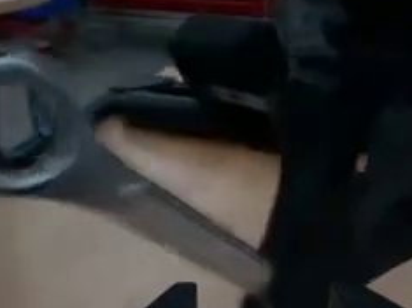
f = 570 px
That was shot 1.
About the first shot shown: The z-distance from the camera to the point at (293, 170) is 18 cm.
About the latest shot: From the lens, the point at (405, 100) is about 18 cm away.
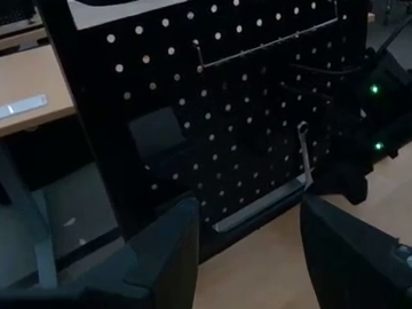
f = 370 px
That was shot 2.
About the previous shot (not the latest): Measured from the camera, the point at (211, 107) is 26 cm away.
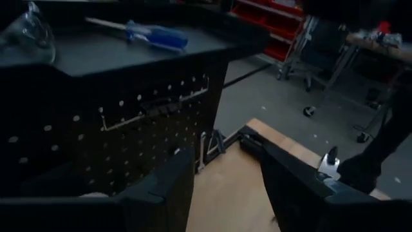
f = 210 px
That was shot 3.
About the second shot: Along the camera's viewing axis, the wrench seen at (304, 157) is 61 cm out.
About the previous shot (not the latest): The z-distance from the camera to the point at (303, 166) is 63 cm.
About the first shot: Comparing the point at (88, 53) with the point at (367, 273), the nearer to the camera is the point at (367, 273).
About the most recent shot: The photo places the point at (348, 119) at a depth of 274 cm.
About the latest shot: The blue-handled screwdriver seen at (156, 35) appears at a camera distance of 31 cm.
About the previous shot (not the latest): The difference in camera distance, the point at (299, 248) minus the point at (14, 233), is -129 cm.
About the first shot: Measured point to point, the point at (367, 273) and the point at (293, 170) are 4 cm apart.
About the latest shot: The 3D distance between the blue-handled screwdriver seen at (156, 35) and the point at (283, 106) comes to 260 cm.
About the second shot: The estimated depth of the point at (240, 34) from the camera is 46 cm.
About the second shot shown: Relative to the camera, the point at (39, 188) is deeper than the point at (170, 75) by 172 cm.
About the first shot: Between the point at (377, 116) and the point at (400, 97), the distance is 1 cm.
